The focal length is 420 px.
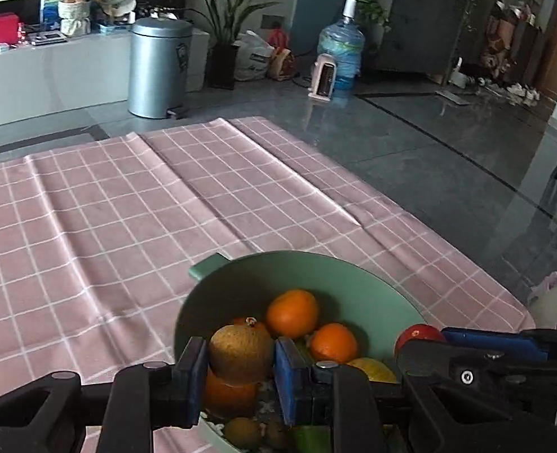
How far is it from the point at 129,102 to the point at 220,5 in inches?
30.81

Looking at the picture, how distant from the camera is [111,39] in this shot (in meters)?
1.546

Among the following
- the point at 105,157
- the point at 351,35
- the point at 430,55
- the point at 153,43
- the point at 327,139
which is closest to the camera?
the point at 105,157

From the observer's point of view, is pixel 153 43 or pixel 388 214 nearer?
pixel 388 214

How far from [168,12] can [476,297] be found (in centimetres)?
191.8

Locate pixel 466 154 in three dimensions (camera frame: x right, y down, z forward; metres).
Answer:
(1.044, -0.402, 2.148)

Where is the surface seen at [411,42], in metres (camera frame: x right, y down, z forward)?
(1.008, -1.374, 2.832)

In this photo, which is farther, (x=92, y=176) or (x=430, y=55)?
(x=430, y=55)

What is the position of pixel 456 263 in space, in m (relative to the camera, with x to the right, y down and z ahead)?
(0.243, 0.047, 0.534)

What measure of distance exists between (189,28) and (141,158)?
3.870 ft

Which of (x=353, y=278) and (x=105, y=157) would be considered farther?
(x=105, y=157)

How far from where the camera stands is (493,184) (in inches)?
75.27

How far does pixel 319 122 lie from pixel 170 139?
1424 millimetres

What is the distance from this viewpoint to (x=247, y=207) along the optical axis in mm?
533

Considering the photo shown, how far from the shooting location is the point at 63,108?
1.562m

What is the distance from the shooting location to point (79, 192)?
48.7 centimetres

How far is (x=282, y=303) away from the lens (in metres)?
0.336

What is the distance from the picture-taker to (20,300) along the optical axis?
33.4 centimetres

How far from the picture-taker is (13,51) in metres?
1.285

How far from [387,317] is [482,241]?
1.286 meters

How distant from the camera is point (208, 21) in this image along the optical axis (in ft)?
6.581

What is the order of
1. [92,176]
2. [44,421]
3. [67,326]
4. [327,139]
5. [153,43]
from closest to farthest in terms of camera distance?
[44,421] < [67,326] < [92,176] < [153,43] < [327,139]

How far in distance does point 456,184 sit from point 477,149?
66.9 centimetres
